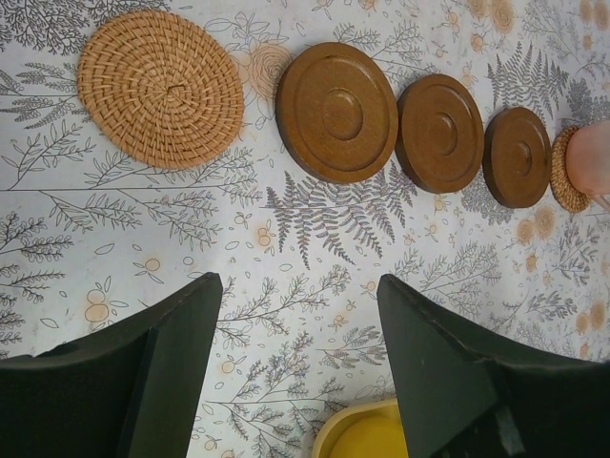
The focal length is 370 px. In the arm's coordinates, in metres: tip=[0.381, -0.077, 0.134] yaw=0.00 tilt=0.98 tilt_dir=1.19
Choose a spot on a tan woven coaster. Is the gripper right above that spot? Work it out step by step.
Tan woven coaster: pixel (159, 86)
Spot straight below the gripper: (215, 262)
Gap right in the picture ≈ -0.038 m
Gap up in the picture ≈ 0.112 m
Picture right, in the arm's axes = (cos(yaw), sin(yaw)) = (cos(0.00), sin(0.00)) = (1.000, 0.000)
Picture up, in the arm's axes = (-sin(yaw), cos(yaw)) = (0.000, 1.000)
Move = gap right × picture right + gap up × picture up = -0.038 × (1.000, 0.000) + 0.112 × (0.000, 1.000) = (-0.038, 0.112) m
Target = tip + move = (0.381, -0.077) + (-0.038, 0.112) = (0.343, 0.035) m
Length of the move = √((-0.038)² + 0.112²) = 0.118 m
Lined up (within 0.02 m)? 0.118 ≥ 0.02, so no
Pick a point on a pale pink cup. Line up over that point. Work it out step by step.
Pale pink cup: pixel (587, 156)
Spot straight below the gripper: (215, 262)
Gap right in the picture ≈ 0.414 m
Gap up in the picture ≈ 0.109 m
Picture right, in the arm's axes = (cos(yaw), sin(yaw)) = (cos(0.00), sin(0.00)) = (1.000, 0.000)
Picture up, in the arm's axes = (-sin(yaw), cos(yaw)) = (0.000, 1.000)
Move = gap right × picture right + gap up × picture up = 0.414 × (1.000, 0.000) + 0.109 × (0.000, 1.000) = (0.414, 0.109) m
Target = tip + move = (0.381, -0.077) + (0.414, 0.109) = (0.795, 0.032) m
Length of the move = √(0.414² + 0.109²) = 0.428 m
Lined up before the move (within 0.02 m)? 0.428 ≥ 0.02, so no
